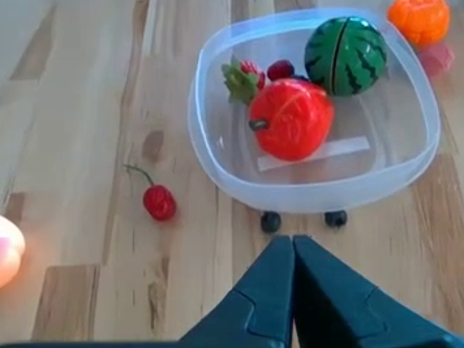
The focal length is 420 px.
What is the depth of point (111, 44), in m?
0.424
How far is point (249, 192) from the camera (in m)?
0.314
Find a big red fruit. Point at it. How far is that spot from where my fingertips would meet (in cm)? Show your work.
Where the fingertips would meet: at (297, 253), depth ≈ 10.9 cm
Big red fruit: at (290, 117), depth ≈ 30.1 cm
Ahead = object depth - fingertip depth = 30.1 - 10.9 = 19.2 cm
Right of the fingertips ≈ 1.3 cm
Down from the fingertips ≈ -6.4 cm
Straight-line distance = sqrt(ahead^2 + right^2 + down^2) = sqrt(19.2^2 + 1.3^2 + (-6.4)^2) = 20.3 cm
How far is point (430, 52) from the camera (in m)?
0.351
